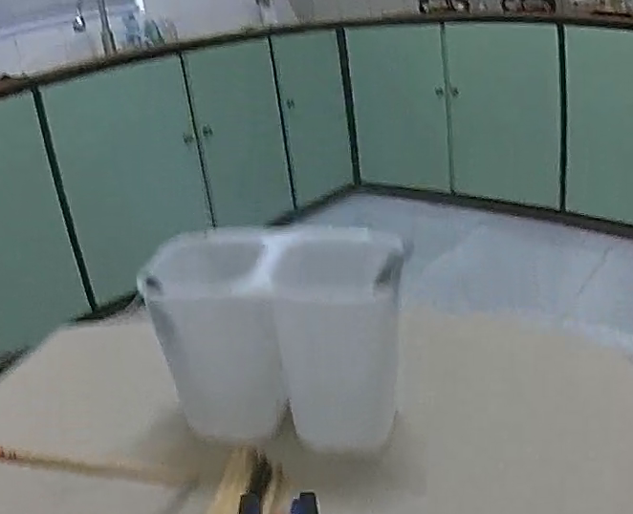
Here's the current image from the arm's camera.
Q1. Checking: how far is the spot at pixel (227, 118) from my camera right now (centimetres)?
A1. The camera is 194.5 cm from the spot at pixel (227, 118).

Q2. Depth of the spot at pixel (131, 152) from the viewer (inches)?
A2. Looks like 65.8 in.

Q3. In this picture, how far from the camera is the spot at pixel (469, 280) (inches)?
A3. The depth is 67.7 in.

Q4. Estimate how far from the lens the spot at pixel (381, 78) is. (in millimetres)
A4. Maybe 2352 mm.

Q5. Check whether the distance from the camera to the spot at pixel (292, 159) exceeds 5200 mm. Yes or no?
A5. No.

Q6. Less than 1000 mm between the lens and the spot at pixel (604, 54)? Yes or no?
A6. No.

